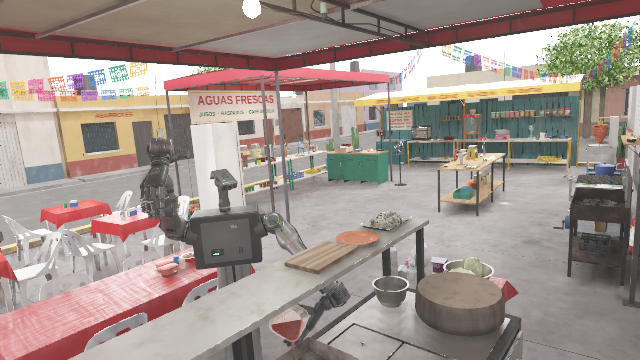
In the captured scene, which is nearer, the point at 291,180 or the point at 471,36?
the point at 471,36

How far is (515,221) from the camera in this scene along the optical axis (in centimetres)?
654.1

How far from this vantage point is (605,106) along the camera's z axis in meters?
17.331

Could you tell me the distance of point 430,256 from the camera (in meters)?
2.544

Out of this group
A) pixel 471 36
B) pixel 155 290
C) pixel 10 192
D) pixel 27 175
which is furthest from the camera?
pixel 27 175

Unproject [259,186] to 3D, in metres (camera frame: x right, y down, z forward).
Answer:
(-1.544, 0.166, 9.858)

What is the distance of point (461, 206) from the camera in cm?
770.9

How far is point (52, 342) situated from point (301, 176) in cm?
871.2

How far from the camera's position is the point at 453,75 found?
2093.0cm

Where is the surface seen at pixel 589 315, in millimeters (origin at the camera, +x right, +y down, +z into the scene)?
(2526, 1270, 3620)

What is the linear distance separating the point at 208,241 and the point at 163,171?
77.4cm

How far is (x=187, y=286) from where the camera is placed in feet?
10.204

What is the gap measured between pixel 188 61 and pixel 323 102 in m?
24.254

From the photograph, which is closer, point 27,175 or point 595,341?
point 595,341

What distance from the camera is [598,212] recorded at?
4136 millimetres

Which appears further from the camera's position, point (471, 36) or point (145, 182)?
point (471, 36)

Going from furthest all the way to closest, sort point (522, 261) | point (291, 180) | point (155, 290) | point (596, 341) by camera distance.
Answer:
point (291, 180) → point (522, 261) → point (596, 341) → point (155, 290)

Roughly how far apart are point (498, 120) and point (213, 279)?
37.487 ft

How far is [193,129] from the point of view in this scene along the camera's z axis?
7.147 m

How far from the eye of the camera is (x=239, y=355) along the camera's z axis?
2.421 metres

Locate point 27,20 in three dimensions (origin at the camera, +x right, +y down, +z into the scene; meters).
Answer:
(-2.223, -1.212, 2.935)

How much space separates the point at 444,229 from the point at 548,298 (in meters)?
2.447

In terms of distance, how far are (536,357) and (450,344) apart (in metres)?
1.911
